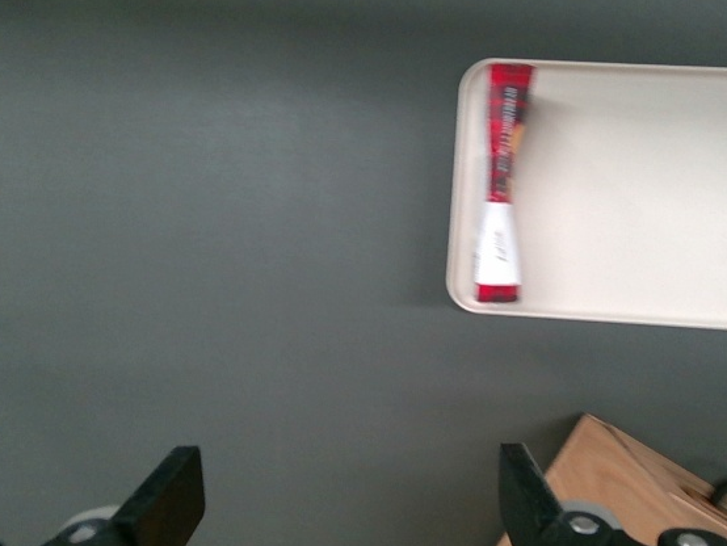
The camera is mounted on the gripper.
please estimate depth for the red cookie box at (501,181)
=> Roughly 44.1 centimeters from the viewpoint.
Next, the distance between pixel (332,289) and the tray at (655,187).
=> About 36.4 centimeters apart.
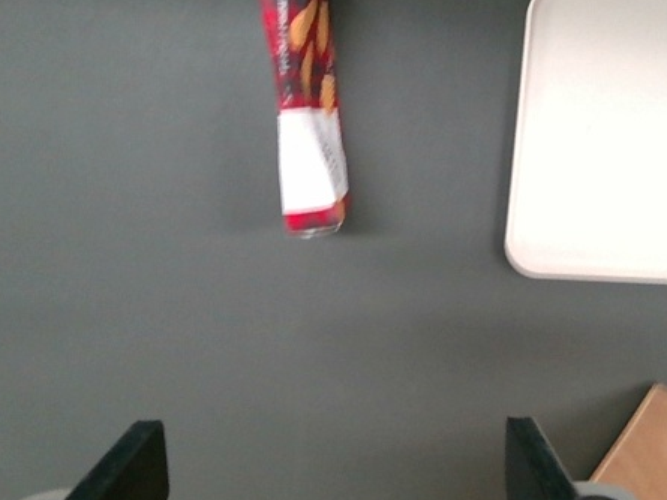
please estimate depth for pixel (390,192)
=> Roughly 53.5 centimeters from the viewpoint.
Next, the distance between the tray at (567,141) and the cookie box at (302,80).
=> About 25.2 centimeters apart.
